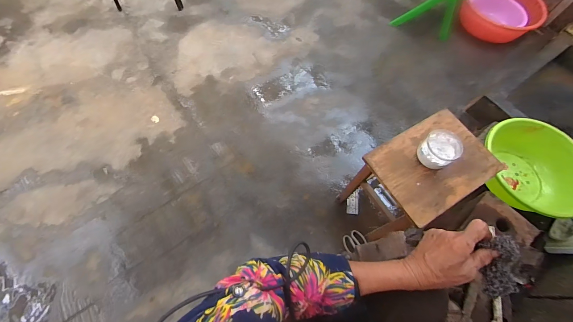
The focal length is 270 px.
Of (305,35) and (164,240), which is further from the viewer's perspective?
(305,35)

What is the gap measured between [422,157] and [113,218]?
1204 mm

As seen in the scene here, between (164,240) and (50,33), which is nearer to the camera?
(164,240)

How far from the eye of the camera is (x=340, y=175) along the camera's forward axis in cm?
126.3

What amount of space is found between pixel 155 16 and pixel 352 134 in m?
1.39

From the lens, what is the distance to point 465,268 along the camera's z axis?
0.37 metres

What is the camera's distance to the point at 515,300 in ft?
3.21

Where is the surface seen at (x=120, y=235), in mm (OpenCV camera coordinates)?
(-676, 303, 1105)

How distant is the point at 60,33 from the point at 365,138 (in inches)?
71.03

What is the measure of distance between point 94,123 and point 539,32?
273.7 cm

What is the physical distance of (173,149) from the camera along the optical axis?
1276mm

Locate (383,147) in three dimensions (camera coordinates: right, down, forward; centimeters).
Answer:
(29.9, -4.1, 83.5)

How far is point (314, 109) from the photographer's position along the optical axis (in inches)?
55.63

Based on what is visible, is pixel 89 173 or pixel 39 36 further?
pixel 39 36

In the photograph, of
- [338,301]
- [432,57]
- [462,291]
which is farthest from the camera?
[432,57]

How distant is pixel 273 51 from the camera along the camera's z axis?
1.57m

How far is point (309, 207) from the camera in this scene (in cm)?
125.6

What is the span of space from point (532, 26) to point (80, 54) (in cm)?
262.1

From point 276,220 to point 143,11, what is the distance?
150.3 centimetres

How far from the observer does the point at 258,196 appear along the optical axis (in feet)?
4.12

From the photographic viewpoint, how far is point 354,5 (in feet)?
5.75

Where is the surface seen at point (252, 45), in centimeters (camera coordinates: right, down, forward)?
(-20.1, -68.1, 159.4)

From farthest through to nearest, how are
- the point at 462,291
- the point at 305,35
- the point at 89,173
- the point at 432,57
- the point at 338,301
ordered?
the point at 305,35
the point at 432,57
the point at 89,173
the point at 462,291
the point at 338,301
